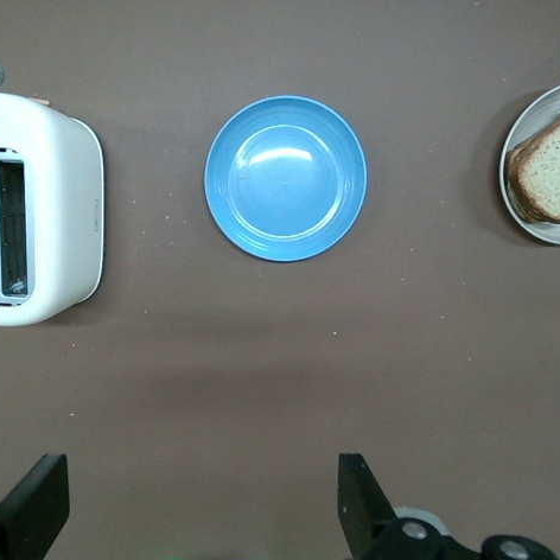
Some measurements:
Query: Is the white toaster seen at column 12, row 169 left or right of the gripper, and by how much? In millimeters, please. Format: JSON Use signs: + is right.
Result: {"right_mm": -209}
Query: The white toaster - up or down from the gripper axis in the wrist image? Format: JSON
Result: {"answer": "up"}
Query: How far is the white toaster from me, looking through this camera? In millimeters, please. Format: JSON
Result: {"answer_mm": 449}
